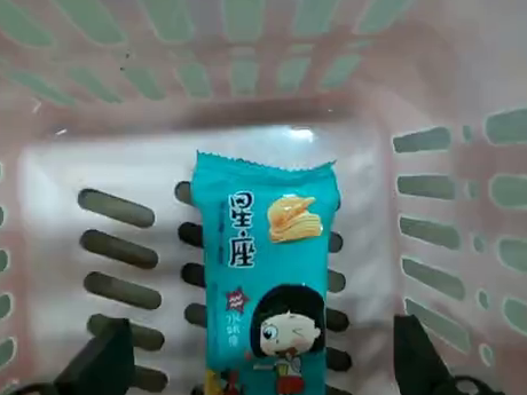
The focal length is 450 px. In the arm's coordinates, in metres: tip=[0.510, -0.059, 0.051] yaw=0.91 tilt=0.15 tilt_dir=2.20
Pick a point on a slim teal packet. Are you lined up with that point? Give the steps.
Slim teal packet: pixel (265, 301)
Going straight down, the gripper lands at: (267, 314)
Error right in the image: about -0.001 m
Error up in the image: about 0.004 m
Image right, in the arm's axes = (cos(yaw), sin(yaw)) = (cos(0.91), sin(0.91)) = (0.614, 0.790)
Image up, in the arm's axes = (-sin(yaw), cos(yaw)) = (-0.790, 0.614)
Move = error right * image right + error up * image up = -0.001 * (0.614, 0.790) + 0.004 * (-0.790, 0.614) = (-0.004, 0.002) m
Goal = tip + move = (0.510, -0.059) + (-0.004, 0.002) = (0.506, -0.057) m
Distance to move = sqrt((-0.004)^2 + 0.002^2) = 0.004 m
Lined up (within 0.02 m)? 0.004 < 0.02, so yes
